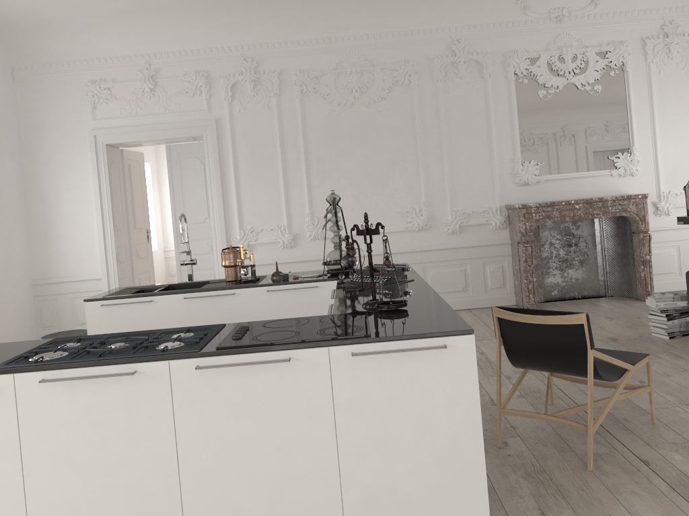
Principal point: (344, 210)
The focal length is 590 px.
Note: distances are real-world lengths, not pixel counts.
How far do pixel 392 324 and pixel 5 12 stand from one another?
6105mm

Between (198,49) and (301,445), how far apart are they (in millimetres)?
5943

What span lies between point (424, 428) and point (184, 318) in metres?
2.54

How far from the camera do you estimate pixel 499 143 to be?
23.9 ft

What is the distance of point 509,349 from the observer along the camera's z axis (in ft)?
11.1

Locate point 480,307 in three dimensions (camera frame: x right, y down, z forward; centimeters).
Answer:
(167, 119, 728)

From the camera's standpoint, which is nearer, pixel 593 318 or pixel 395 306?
pixel 395 306

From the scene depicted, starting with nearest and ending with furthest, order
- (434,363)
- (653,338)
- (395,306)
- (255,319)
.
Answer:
(434,363)
(395,306)
(255,319)
(653,338)

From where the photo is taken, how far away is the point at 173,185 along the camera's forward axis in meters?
7.88

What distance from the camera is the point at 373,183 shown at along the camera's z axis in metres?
7.30

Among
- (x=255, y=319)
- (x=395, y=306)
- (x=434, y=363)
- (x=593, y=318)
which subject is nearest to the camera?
(x=434, y=363)

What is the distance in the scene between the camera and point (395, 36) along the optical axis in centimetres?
726

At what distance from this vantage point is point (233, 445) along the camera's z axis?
2.35m

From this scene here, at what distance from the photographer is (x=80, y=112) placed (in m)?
7.31

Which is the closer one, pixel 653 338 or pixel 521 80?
pixel 653 338

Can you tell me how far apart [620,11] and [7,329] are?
8.11 meters

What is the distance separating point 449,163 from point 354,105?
4.48 feet

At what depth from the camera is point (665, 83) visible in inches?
286

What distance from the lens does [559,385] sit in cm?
424

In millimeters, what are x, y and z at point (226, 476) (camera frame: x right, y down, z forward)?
(-466, 1050, 2349)

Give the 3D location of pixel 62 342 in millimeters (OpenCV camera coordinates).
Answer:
(-1326, 623, 2793)

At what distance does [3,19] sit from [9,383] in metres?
5.74

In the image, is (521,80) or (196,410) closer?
(196,410)
